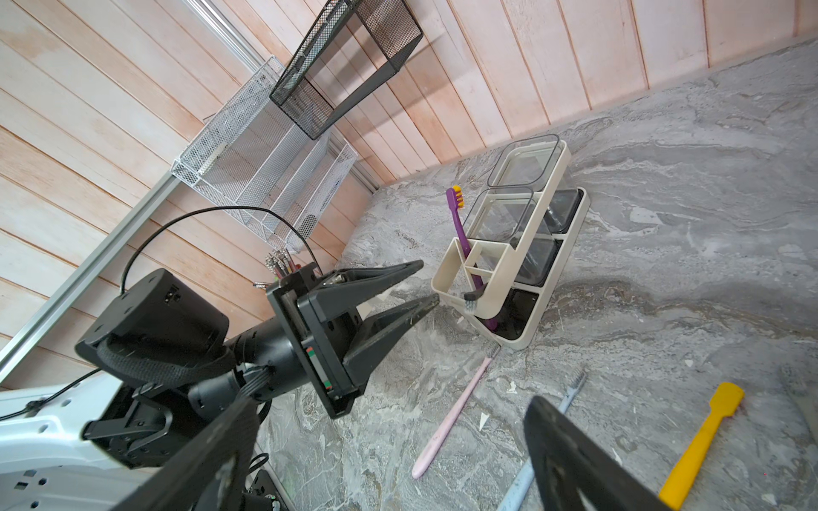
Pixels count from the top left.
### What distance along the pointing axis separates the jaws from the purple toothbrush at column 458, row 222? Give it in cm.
26.7 cm

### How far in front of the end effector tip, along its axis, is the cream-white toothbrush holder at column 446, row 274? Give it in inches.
10.2 in

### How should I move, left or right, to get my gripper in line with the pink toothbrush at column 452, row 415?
right

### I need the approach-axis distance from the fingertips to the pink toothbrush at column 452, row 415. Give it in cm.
17.7 cm

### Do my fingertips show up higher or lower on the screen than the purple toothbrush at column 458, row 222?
lower

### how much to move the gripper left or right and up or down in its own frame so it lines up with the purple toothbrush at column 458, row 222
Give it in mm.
right by 78 mm, down by 38 mm

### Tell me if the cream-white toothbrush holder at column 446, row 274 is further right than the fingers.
yes

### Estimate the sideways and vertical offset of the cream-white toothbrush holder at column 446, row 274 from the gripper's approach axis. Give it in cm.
right by 6.7 cm, down by 10.1 cm

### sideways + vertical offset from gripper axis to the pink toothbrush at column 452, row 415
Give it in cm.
right by 7.4 cm, down by 24.9 cm

